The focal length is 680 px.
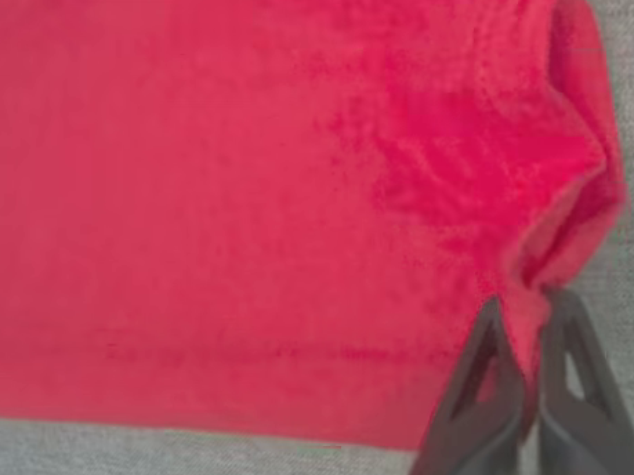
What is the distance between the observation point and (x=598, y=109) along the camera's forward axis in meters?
0.12

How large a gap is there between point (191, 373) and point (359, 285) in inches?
1.83

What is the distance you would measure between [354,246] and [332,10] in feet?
0.16

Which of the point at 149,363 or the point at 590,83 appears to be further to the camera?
the point at 149,363

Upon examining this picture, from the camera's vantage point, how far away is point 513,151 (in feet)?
0.40

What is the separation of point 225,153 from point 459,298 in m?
0.06

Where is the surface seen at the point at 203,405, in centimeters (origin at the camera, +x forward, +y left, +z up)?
(16.4, 2.4, -3.7)

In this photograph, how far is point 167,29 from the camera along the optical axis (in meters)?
0.16

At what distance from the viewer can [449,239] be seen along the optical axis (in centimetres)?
13.1

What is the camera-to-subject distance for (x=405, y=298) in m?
0.14

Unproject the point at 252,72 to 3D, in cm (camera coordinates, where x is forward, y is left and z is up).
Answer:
(15.2, 1.3, 3.4)

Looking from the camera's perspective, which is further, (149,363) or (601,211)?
(149,363)

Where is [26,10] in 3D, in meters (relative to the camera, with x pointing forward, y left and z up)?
(0.178, 0.063, 0.051)

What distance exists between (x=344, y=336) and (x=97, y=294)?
6.0 cm

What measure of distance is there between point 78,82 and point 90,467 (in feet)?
0.30

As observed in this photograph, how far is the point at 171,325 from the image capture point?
0.540 ft

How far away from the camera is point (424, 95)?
13.2 centimetres

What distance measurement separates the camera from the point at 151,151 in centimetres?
16.4

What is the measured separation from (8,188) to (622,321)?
142mm

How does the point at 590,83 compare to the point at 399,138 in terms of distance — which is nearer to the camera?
the point at 590,83

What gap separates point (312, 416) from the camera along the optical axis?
0.496ft

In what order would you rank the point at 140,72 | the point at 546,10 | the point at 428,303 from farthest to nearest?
1. the point at 140,72
2. the point at 428,303
3. the point at 546,10

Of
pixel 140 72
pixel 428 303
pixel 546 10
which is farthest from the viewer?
pixel 140 72
